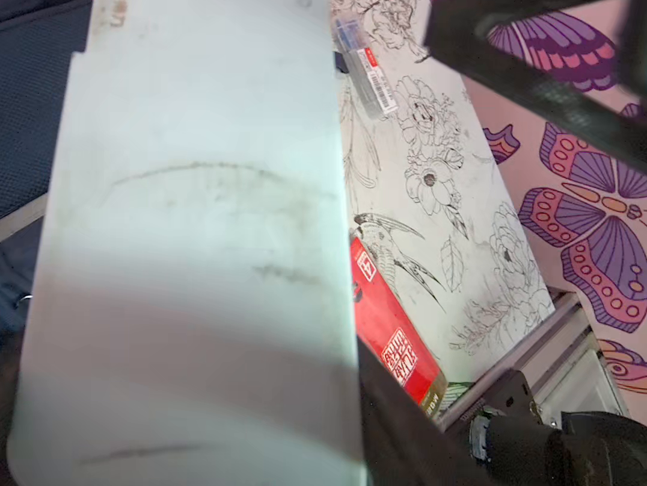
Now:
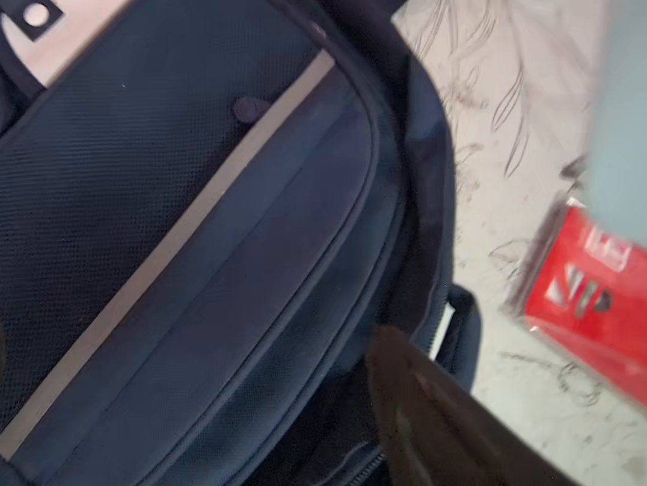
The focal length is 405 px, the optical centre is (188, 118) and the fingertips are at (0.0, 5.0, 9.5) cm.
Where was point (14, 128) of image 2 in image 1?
[53, 9]
